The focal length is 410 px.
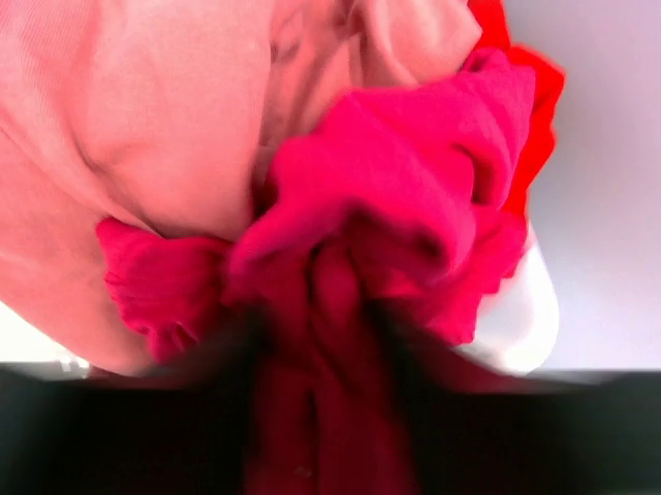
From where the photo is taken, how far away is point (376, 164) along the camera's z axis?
0.423 ft

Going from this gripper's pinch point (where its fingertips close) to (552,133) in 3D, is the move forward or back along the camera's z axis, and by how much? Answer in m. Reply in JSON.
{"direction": "forward", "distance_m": 0.050}

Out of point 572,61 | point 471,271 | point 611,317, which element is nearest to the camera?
point 471,271

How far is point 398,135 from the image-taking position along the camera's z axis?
135 millimetres

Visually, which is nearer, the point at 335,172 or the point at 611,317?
the point at 335,172

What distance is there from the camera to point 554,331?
0.24 metres

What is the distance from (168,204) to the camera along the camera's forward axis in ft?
0.44

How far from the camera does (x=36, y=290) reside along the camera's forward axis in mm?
132

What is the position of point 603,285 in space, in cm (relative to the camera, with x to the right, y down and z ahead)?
(16.9, 2.4, 24.9)

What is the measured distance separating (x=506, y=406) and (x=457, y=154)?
106 millimetres

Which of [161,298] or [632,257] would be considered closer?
[161,298]

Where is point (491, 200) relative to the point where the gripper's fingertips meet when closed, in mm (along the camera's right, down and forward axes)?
(63, -36, 3)

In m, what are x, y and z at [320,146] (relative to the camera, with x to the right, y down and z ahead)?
(-0.004, -0.032, 0.131)

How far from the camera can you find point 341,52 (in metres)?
0.15

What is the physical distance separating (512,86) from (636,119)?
110 mm

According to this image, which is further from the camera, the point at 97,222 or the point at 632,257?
the point at 632,257

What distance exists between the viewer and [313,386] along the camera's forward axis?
0.12 meters

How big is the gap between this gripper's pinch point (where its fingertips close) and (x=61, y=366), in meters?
0.11

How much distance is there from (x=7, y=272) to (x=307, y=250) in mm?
96

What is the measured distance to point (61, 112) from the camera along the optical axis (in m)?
0.12

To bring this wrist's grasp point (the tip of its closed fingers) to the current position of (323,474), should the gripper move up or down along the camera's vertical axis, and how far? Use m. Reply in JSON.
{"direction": "down", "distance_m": 0.050}

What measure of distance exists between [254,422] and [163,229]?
0.230ft

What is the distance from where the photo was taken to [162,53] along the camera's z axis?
0.409 ft

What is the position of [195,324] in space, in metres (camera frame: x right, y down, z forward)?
(-0.046, 0.026, 0.136)

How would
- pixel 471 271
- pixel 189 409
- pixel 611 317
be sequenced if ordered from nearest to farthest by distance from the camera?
1. pixel 189 409
2. pixel 471 271
3. pixel 611 317

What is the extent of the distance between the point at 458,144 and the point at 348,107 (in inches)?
1.58

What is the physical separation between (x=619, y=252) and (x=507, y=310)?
2.85 inches
